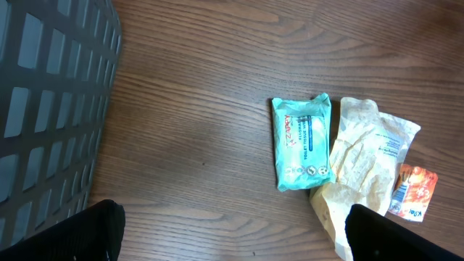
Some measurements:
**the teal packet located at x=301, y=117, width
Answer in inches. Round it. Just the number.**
3

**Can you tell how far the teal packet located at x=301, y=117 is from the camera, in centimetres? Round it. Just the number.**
31

